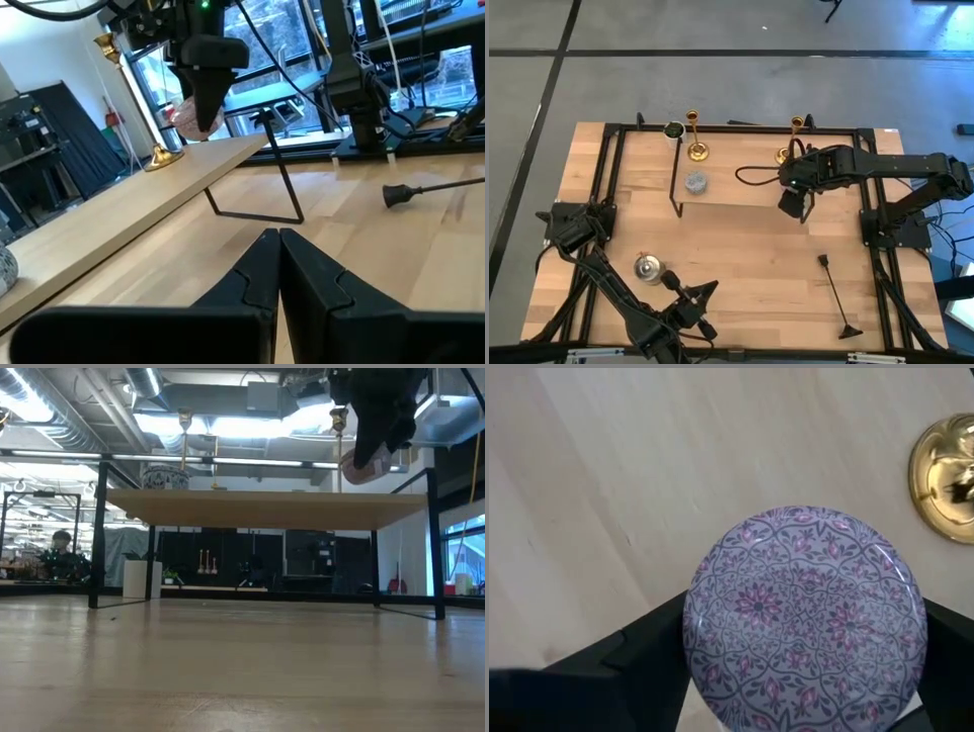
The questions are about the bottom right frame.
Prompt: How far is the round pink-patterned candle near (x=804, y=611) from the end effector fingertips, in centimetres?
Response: 3.1

